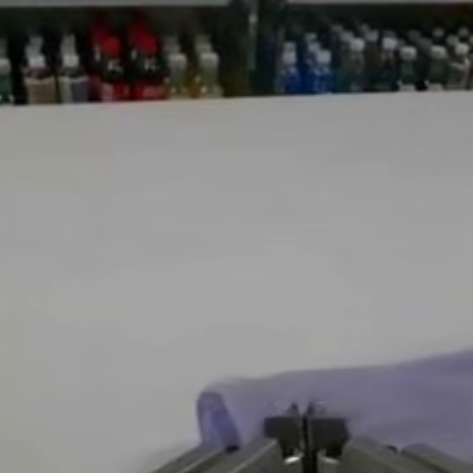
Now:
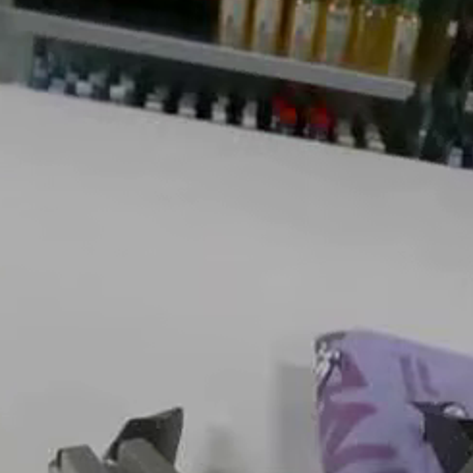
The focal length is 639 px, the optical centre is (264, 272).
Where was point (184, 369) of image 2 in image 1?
[66, 434]
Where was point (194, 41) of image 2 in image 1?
out of view
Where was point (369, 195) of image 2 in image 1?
[211, 156]
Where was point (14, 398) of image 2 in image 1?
out of view
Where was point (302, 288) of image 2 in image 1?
[165, 294]
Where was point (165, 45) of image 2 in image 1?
out of view
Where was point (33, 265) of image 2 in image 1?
out of view
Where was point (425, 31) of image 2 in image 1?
out of view
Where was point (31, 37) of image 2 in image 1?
out of view
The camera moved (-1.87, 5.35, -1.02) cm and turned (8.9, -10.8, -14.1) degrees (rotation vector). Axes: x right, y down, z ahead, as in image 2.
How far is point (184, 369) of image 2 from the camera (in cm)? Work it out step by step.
Match in image 1: (66, 434)
Lens distortion: small
Without the rotation = (66, 434) rotated by (-8.9, 10.8, 14.1) degrees = (140, 494)
Parallax in y = 494 − 369 = 125 px
Pixels from centre = 494 − 272 = 222 px
Depth = (focal length × move down − pixels from centre × move ahead) ÷ parallax = (639 × 5.35 − 222 × (-1.02)) ÷ 125 = (3418.65 − (-226.44)) ÷ 125 = 3645.09 ÷ 125 = 29.2 cm
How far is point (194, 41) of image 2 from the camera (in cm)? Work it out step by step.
Match in image 1: out of view, so can't triangulate
Depth by eye ≈ 130.5 cm
